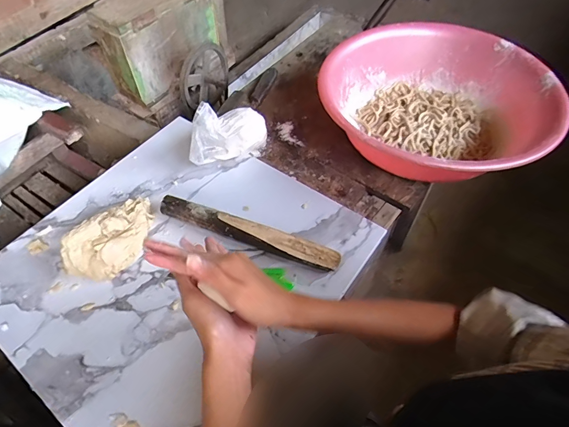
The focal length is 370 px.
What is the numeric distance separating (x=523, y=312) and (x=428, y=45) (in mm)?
640

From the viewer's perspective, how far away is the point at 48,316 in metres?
0.534

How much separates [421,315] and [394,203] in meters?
0.329

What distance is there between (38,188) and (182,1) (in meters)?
0.740

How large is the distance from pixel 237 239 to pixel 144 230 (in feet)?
0.488

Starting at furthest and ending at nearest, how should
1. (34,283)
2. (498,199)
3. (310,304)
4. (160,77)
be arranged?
(498,199), (160,77), (34,283), (310,304)

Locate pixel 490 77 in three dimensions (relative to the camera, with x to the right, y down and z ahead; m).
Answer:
(0.419, -0.276, 0.757)

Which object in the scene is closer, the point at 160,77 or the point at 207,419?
the point at 207,419

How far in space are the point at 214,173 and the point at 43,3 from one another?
4.393 ft

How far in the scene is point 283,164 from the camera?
710mm

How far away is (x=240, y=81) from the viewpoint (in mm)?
1983

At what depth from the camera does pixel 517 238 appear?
1644mm

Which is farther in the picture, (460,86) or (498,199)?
(498,199)

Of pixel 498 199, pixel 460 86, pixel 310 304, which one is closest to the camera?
pixel 310 304

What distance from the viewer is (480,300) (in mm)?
375

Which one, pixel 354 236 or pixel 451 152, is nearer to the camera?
pixel 354 236

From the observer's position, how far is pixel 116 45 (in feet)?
3.050

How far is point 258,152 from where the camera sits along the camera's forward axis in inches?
28.58

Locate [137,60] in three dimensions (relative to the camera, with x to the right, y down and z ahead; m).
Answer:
(-0.393, -0.409, 0.965)

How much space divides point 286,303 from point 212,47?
0.957 m

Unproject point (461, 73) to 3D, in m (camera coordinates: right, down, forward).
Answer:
(0.375, -0.298, 0.789)

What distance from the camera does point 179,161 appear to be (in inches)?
27.67

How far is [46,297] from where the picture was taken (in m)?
0.550
